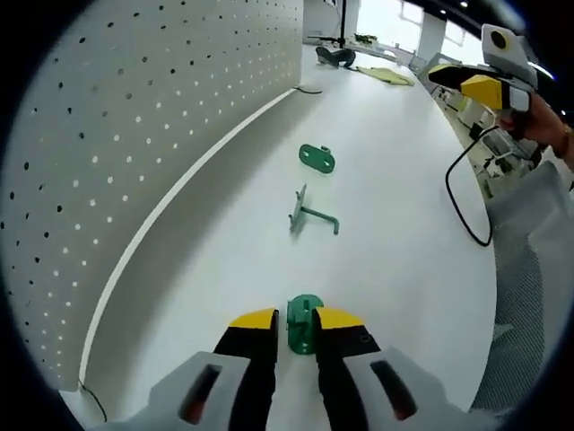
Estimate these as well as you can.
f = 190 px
depth margin point column 274, row 202 over point column 365, row 315 - 5.7 cm.
est. distance point column 274, row 202 to point column 365, row 315 - 13.0 cm.
camera-nearest of point column 380, row 217 and point column 349, row 340 - Point column 349, row 340.
estimated 3D distance, point column 301, row 358 to point column 380, row 217 - 14.5 cm.
depth at point column 307, row 315 - 11.9 cm.
point column 186, row 303–point column 307, row 315 distance - 9.8 cm.
point column 301, row 358 depth - 11.0 cm.
